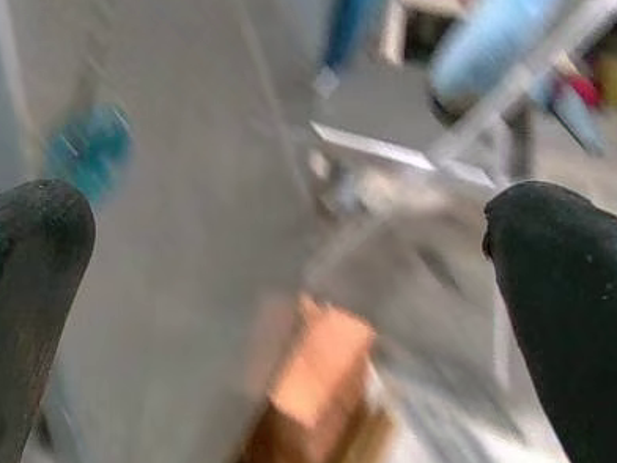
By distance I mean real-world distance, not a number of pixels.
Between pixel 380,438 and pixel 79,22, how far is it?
around 89.3 centimetres
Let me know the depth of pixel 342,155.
around 104.2 centimetres
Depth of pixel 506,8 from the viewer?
around 99.6 centimetres
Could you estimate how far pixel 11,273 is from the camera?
around 7.1 centimetres
